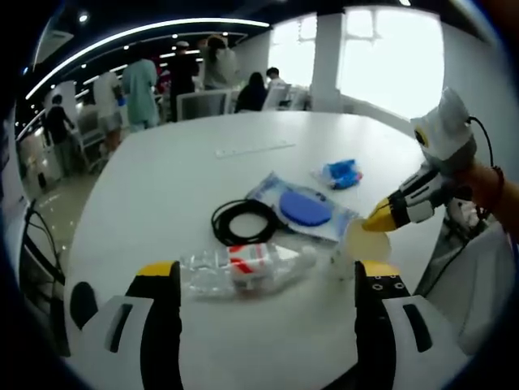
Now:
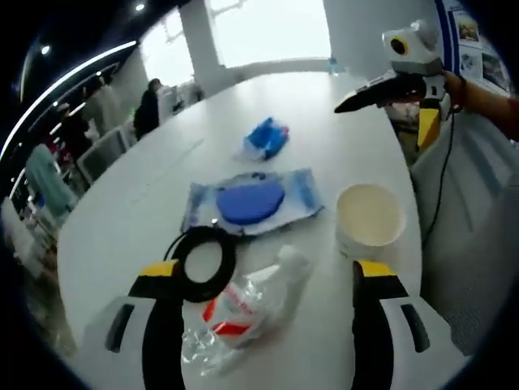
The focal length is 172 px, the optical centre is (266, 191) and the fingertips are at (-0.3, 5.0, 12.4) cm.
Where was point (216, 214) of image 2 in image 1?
[276, 201]
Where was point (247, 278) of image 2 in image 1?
[275, 246]
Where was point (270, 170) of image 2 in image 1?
[331, 197]
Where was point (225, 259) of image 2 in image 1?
[264, 231]
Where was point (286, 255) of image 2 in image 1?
[308, 251]
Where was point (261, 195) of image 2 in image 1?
[313, 209]
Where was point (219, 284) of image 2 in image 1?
[251, 242]
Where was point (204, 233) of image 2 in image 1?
[260, 208]
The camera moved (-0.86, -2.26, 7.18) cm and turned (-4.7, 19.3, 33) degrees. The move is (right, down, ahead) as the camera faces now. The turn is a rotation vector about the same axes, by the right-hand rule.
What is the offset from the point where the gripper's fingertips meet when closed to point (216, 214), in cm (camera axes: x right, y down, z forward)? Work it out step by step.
Same point in image 1: (276, 201)
Lens distortion: small
Corrected for the turn = (276, 201) rotated by (4.7, -19.3, -33) degrees = (220, 197)
Parallax in y = 197 - 214 = -17 px
Pixels from centre = 197 - 191 = 6 px
Depth = (focal length · move down - pixels from centre · move ahead) / parallax = (172 · (-2.26) - 6 · 7.18) / (-17) = (-388.72 - 43.08) / (-17) = -431.8 / (-17) = 25.4 cm
Right of the camera ≈ -7.6 cm
Down from the camera ≈ 3.5 cm
Offset = (right, down, depth) - fingertips = (-7.6, 3.5, 25.4) - (-0.3, 5.0, 12.4) = (-7.3, -1.5, 13.0) cm
Between the fingers? no
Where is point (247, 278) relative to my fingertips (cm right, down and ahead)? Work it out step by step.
Same point in image 1: (275, 246)
Lens distortion: too large to triangulate
Depth by eye ≈ 13.8 cm
Right of the camera ≈ -1.6 cm
Down from the camera ≈ 7.7 cm
Offset = (right, down, depth) - fingertips = (-1.6, 7.7, 13.8) - (-0.3, 5.0, 12.4) = (-1.3, 2.7, 1.4) cm
Between the fingers? no
